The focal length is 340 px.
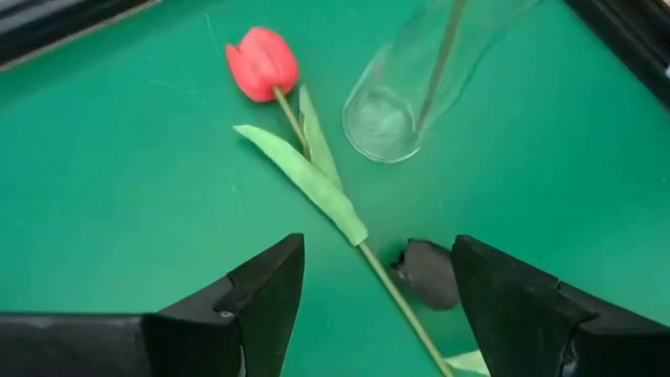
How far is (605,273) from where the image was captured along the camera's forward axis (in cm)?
23.7

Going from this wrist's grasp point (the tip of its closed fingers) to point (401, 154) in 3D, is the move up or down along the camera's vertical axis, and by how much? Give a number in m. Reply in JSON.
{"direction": "up", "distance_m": 0.044}

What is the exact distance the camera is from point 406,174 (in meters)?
0.23

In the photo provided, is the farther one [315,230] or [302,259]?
[315,230]

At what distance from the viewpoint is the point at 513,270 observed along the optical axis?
0.08m

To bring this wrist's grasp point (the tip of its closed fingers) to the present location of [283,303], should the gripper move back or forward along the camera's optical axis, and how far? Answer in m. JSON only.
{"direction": "back", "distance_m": 0.022}

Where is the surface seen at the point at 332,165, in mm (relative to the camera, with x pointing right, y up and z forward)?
(-4, 16, 214)

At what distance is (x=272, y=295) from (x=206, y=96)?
0.548 feet

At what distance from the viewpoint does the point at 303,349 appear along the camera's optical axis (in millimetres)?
184

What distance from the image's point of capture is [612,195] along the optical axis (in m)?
0.26

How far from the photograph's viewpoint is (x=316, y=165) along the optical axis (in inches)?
8.31

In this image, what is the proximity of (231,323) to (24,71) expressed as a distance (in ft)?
0.74

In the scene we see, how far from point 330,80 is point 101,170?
0.15 metres

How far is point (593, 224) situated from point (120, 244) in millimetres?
310

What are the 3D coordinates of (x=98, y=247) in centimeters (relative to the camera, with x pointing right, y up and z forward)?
(-12.5, -2.9, 17.5)

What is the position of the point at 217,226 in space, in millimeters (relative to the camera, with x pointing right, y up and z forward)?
(-68, -19, 190)

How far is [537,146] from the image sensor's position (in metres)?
0.25

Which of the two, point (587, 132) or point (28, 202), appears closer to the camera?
point (28, 202)

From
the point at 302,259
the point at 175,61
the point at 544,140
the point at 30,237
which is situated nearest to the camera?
the point at 302,259

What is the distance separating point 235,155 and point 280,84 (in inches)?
2.09

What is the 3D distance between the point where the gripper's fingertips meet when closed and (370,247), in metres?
0.10

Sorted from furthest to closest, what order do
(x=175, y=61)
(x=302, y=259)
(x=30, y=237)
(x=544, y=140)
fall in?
(x=544, y=140) > (x=175, y=61) > (x=30, y=237) > (x=302, y=259)

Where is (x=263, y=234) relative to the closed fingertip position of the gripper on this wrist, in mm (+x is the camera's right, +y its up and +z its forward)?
(-53, -5, 85)

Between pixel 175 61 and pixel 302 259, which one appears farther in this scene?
pixel 175 61

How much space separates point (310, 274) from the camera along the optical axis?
0.20 m

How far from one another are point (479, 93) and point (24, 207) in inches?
11.53

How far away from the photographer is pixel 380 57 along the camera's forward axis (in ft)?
0.80
